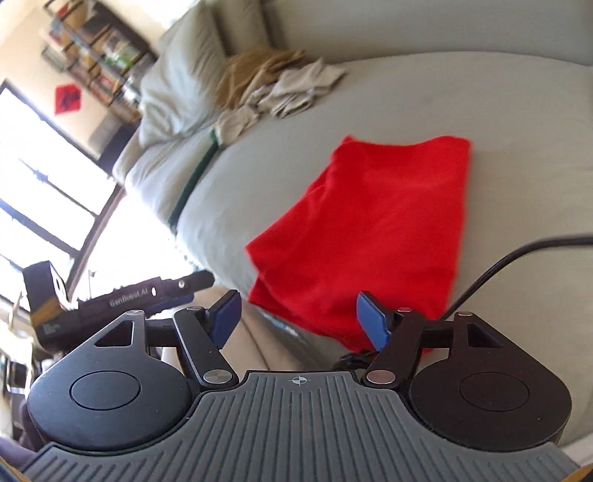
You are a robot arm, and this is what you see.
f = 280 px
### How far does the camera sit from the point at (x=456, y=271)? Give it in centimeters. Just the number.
23.5

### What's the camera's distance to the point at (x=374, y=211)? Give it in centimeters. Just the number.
28.9

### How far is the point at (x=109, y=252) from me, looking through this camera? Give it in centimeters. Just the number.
223.9

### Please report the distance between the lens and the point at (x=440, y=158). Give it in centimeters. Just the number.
29.8

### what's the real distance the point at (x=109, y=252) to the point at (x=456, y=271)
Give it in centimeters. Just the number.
286.4

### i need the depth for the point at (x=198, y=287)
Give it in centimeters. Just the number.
22.6

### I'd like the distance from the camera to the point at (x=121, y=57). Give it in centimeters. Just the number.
126.2

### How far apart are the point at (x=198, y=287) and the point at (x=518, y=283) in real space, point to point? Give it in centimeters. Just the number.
28.8

